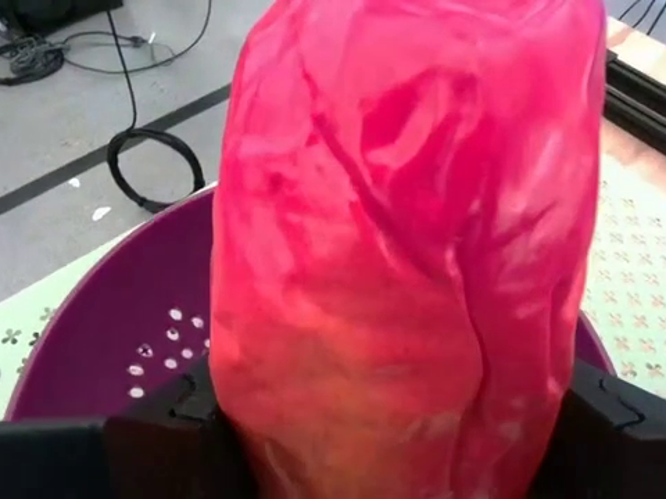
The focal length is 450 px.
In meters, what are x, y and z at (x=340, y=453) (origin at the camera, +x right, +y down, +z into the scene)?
(0.001, 0.028, 0.062)

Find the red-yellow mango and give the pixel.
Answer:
[410, 237]

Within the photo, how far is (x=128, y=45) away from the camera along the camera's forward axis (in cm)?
185.9

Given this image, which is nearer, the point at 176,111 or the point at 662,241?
the point at 662,241

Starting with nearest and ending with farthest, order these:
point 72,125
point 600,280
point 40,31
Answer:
point 600,280 → point 72,125 → point 40,31

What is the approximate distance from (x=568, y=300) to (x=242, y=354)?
0.153ft

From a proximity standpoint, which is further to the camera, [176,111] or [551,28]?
[176,111]

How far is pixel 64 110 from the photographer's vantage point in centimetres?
165.6

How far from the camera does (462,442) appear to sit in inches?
2.44

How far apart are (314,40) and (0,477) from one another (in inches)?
2.29

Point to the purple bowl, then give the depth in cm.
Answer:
(117, 333), 13.1 cm

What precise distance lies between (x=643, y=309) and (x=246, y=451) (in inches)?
7.90

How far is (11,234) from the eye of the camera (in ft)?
4.494

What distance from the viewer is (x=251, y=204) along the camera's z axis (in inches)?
2.47

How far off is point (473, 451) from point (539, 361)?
1.6 cm

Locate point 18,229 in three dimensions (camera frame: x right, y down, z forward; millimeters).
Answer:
(-970, -62, 1380)

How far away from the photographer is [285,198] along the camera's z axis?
0.061 meters

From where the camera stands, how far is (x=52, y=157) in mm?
1534

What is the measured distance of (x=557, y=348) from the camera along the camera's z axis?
0.207ft
